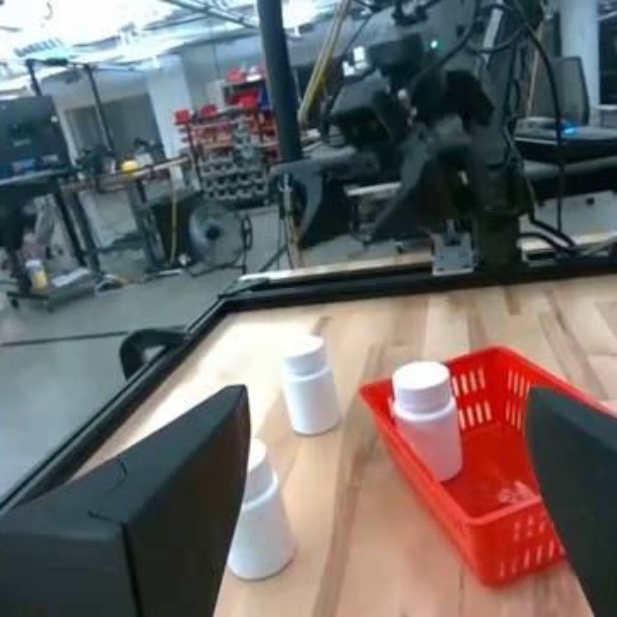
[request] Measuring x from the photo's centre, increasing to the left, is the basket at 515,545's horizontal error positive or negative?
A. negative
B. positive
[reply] A.
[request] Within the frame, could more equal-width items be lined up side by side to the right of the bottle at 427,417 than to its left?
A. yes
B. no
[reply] B.
